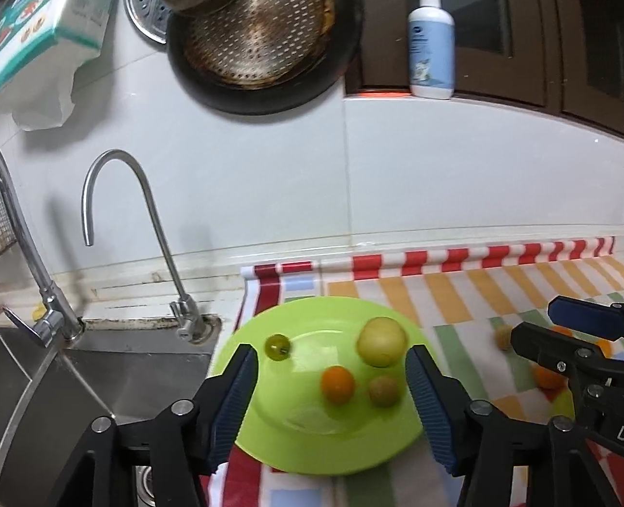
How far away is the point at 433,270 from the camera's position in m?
0.41

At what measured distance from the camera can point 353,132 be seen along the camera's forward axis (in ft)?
1.13

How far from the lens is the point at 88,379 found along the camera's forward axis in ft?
1.03

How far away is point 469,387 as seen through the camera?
9.38 inches

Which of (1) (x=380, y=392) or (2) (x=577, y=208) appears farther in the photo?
(2) (x=577, y=208)

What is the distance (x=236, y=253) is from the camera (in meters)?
0.42

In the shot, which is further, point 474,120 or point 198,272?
point 198,272

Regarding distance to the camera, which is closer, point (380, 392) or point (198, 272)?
point (380, 392)

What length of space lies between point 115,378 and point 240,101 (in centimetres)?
38.6

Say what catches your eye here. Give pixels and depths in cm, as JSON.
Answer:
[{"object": "green plate", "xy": [316, 454], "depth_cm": 19.2}, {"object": "sink", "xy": [93, 381], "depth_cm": 31.0}]

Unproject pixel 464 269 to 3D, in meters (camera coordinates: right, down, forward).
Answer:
(0.232, 0.021, 0.410)

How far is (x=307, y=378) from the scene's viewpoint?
0.892ft

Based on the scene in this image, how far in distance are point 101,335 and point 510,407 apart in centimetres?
56.1

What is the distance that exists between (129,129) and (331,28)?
287mm

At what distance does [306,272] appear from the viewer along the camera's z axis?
41.4 cm

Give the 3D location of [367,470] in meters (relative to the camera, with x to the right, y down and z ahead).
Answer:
(0.041, 0.170, 0.185)

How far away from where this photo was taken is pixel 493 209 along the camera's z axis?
0.39m

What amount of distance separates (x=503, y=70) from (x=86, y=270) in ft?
2.61
